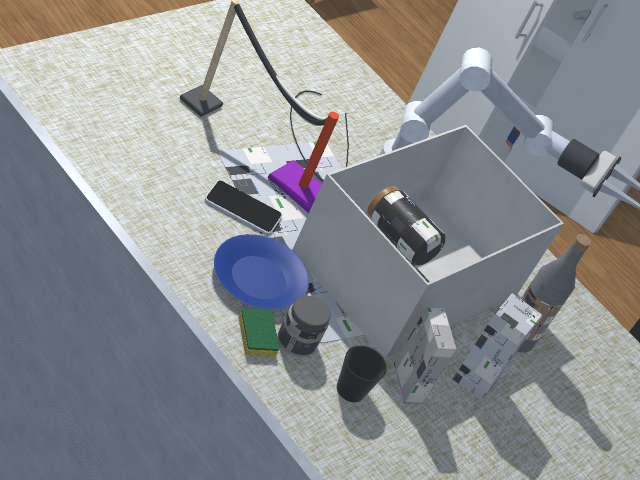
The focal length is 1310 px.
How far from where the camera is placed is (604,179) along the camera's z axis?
2917mm

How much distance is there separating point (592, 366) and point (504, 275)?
0.279 metres

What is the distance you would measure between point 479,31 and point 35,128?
2.030 metres

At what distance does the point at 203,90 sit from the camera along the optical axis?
2.826m

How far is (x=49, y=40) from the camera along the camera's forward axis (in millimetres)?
2843

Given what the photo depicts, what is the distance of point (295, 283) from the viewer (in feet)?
8.423

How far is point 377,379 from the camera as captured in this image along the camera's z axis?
237.2cm

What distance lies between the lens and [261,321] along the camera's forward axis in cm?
245.5

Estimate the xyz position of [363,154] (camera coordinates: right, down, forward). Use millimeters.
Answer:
(97, -190, 2923)

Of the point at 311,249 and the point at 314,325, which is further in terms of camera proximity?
the point at 311,249

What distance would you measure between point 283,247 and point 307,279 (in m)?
0.089

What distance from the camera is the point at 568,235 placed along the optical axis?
13.914ft

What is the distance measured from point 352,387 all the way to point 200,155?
651 mm

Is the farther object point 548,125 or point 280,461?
point 548,125

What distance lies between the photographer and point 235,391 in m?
2.074

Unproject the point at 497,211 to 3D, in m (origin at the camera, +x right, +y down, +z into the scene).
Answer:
(0.370, -0.059, 2.742)
